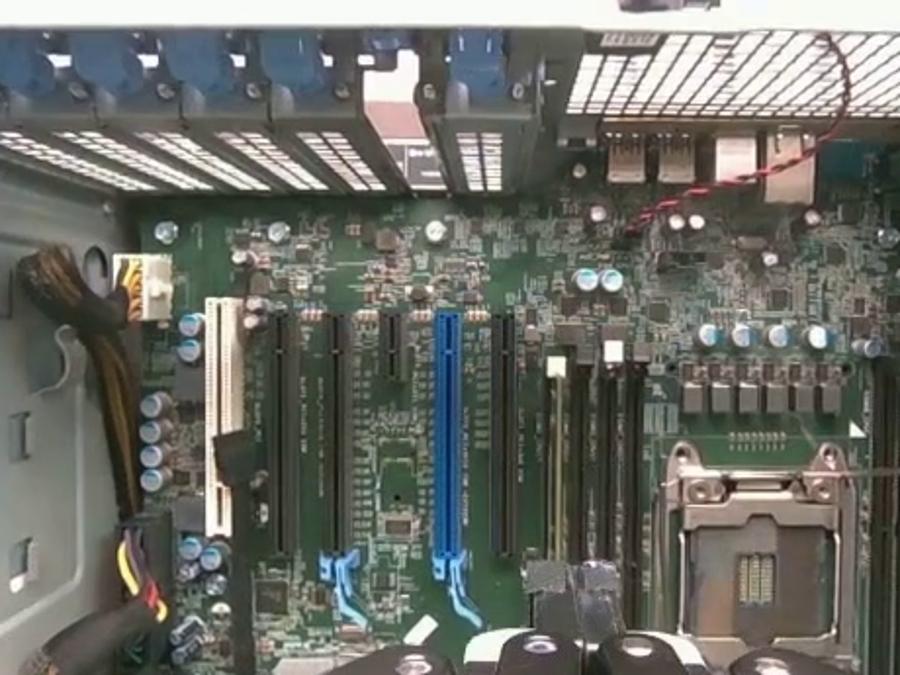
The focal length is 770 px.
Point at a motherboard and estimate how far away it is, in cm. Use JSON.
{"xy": [415, 398], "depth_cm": 28.9}
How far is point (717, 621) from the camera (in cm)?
28.8
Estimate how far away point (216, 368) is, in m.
0.273
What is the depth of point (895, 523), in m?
0.291
